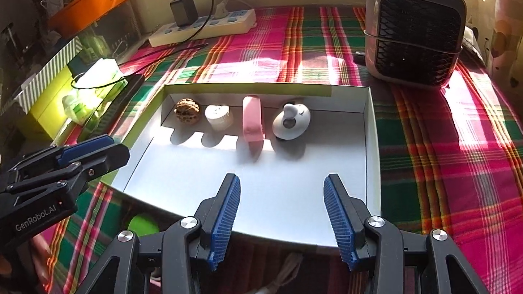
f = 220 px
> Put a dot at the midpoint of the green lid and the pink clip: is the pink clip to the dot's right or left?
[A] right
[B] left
[A]
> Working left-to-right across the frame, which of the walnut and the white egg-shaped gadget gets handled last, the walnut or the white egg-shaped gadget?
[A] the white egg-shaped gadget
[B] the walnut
[A]
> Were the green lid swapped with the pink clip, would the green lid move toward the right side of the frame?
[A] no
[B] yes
[B]
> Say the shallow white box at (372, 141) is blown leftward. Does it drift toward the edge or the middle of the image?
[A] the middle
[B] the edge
[A]
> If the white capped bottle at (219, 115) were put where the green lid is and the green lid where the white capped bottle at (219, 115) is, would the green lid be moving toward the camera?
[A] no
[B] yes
[A]
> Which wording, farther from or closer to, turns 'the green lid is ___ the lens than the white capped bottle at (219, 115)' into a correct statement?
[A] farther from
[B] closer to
[B]
